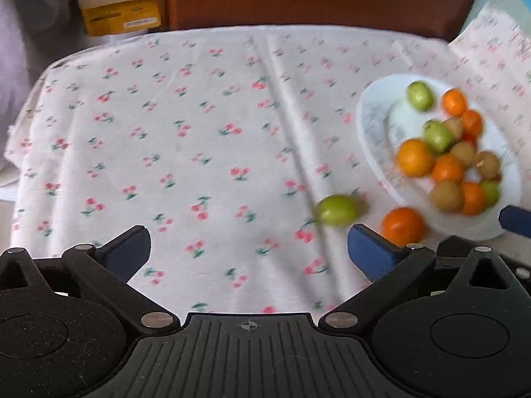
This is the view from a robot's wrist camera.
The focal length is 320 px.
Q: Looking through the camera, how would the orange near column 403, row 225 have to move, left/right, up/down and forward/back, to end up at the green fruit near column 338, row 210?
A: Left 4.8 cm, then up 1.2 cm, then forward 1.0 cm.
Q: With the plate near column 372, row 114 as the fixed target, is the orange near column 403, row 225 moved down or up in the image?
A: Up.
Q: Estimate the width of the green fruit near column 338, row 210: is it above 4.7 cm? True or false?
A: False.
